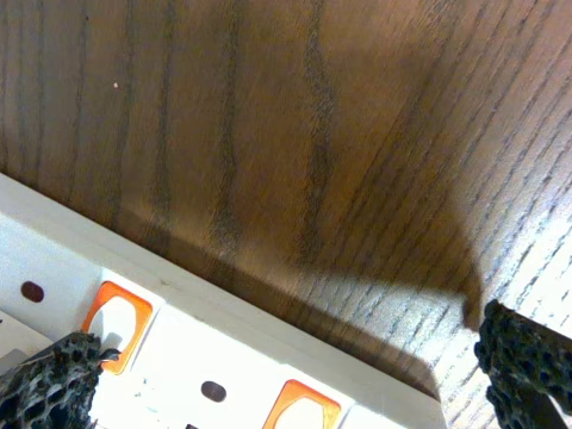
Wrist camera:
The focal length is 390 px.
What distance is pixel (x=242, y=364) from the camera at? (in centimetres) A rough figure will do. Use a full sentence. From the lens, pixel (x=242, y=364) is about 10cm away.
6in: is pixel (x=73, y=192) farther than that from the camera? no
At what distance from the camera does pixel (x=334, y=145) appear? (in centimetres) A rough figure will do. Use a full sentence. Pixel (x=334, y=145) is at a depth of 10cm.
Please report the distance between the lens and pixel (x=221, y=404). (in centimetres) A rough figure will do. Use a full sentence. In camera coordinates, pixel (x=221, y=404) has a depth of 10cm.
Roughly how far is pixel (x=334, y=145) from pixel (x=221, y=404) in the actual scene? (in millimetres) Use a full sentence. The estimated distance from pixel (x=221, y=404) to pixel (x=334, y=145) is 73mm.
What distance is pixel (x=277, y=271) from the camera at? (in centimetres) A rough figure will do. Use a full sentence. Seen from the camera, pixel (x=277, y=271) lies at a depth of 11cm.
